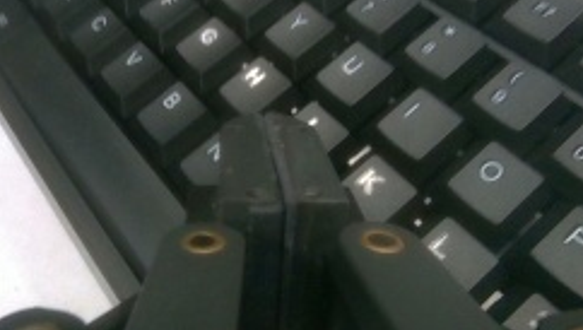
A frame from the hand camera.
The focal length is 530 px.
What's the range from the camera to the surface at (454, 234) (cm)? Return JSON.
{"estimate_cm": 10.8}
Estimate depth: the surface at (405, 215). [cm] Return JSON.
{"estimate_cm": 11.1}
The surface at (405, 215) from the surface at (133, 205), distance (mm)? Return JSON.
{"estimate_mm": 59}
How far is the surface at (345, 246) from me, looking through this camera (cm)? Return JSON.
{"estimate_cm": 7.0}
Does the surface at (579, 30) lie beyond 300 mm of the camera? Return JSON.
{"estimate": false}
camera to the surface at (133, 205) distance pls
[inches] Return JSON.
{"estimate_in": 4.7}
